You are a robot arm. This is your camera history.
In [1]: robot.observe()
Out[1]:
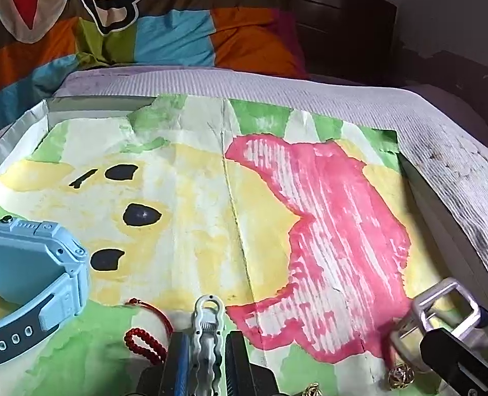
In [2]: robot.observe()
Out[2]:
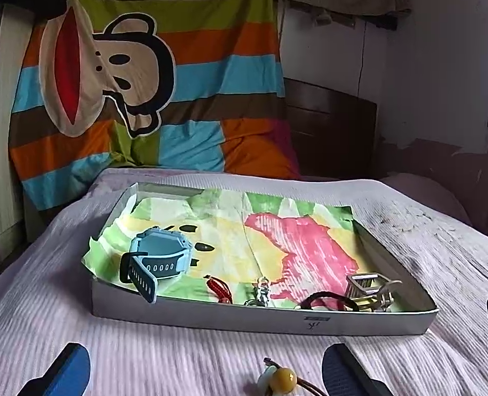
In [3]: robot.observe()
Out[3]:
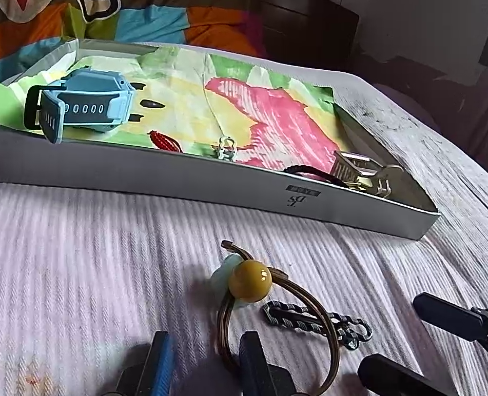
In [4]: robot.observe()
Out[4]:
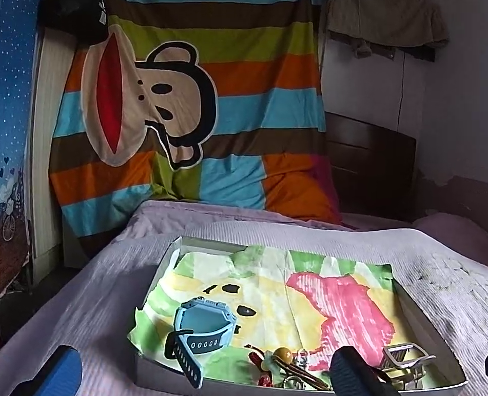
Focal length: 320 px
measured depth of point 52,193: 120 centimeters
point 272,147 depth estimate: 147 centimeters
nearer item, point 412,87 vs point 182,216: Point 182,216
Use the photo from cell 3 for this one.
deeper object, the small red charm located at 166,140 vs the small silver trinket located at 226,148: The small silver trinket
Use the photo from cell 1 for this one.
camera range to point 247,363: 9 centimeters
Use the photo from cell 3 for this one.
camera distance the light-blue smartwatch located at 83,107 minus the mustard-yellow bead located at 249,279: 3 centimeters
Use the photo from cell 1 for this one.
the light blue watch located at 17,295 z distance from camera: 10 centimeters
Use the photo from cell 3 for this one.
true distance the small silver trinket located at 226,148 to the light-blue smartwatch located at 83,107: 11 centimeters
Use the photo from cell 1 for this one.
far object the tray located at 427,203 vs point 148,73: Point 148,73
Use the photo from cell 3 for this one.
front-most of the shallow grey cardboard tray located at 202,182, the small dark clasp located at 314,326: The small dark clasp
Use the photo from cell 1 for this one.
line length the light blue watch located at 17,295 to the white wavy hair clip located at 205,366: 9 centimeters
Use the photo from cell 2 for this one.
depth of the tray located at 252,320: 23 centimeters
